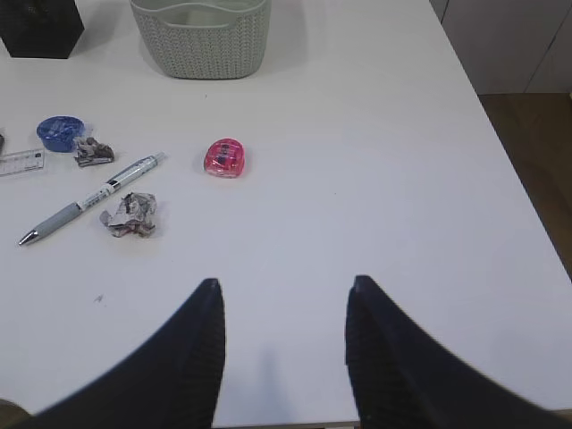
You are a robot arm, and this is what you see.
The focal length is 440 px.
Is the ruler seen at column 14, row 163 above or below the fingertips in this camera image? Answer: Above.
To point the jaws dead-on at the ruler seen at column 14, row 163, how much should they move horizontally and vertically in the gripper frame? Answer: Left: 10.1 inches, then down: 2.9 inches.
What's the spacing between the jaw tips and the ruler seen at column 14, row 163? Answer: 16.2 inches.
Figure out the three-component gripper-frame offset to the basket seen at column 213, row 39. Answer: Left: 2.7 inches, then up: 1.3 inches, then forward: 15.9 inches.
